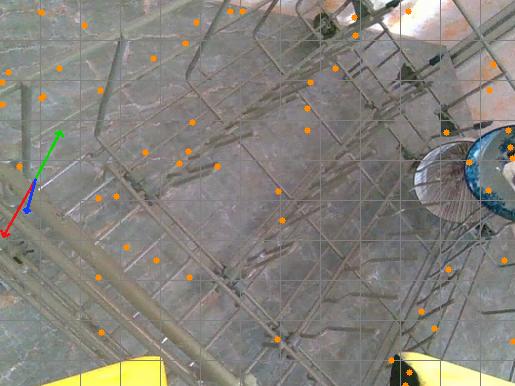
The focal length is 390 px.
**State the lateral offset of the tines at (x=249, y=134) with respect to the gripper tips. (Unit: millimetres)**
33 left

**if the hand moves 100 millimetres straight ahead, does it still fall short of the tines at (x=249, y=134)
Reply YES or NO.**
YES

